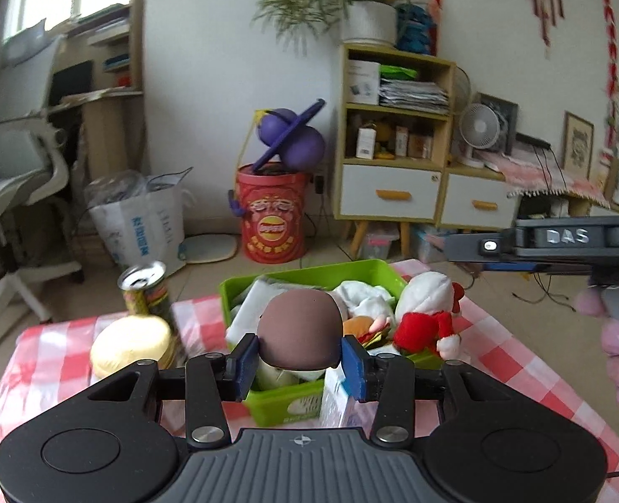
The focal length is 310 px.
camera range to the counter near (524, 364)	35.3 centimeters
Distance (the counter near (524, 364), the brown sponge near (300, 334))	40.4 centimeters
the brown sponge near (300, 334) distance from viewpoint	13.5 centimeters
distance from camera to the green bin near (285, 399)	25.0 centimeters
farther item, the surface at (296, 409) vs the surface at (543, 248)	the surface at (296, 409)
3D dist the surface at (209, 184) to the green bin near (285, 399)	119.2 centimeters
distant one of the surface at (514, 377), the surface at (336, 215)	the surface at (336, 215)
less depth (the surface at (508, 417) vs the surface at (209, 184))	the surface at (508, 417)
